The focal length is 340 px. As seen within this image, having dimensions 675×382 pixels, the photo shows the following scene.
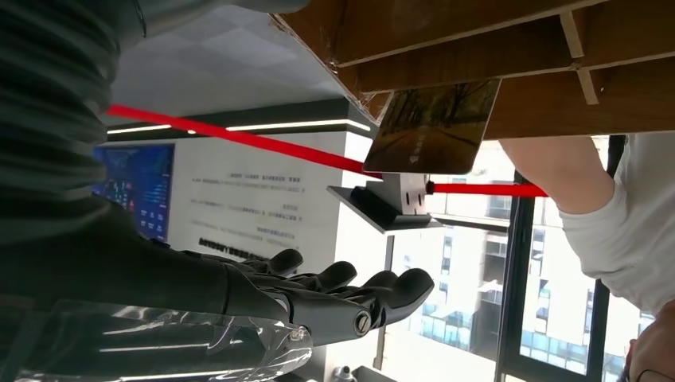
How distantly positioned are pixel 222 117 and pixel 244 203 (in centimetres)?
122.8

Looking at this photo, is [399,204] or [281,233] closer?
[399,204]

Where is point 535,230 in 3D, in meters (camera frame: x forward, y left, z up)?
(3.372, -1.963, -0.349)

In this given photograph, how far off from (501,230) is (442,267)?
0.773 m

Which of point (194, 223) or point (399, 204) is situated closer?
point (399, 204)

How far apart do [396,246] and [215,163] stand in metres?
2.645

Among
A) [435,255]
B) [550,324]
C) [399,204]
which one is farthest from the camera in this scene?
[435,255]

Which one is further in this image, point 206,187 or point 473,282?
point 206,187

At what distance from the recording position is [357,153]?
3.503m

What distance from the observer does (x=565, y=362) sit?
3.127 meters

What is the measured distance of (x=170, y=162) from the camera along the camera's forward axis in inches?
208.55

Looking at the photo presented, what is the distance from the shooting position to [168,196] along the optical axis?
5272 mm

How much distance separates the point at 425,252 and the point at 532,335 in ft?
4.406

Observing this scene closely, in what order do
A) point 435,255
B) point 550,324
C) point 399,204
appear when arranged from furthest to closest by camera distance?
point 435,255
point 550,324
point 399,204

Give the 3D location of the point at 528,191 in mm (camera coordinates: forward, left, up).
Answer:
(1426, -800, 16)

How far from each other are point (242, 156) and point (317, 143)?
124.2cm

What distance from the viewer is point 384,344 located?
428.5cm

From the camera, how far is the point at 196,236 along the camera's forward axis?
4796 mm

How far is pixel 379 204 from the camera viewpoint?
1.302 m

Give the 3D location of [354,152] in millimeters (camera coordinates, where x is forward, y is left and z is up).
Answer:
(3468, -179, 431)

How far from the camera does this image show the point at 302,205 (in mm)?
3647

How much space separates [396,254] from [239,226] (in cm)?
199.4

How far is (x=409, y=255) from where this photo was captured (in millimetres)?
4209
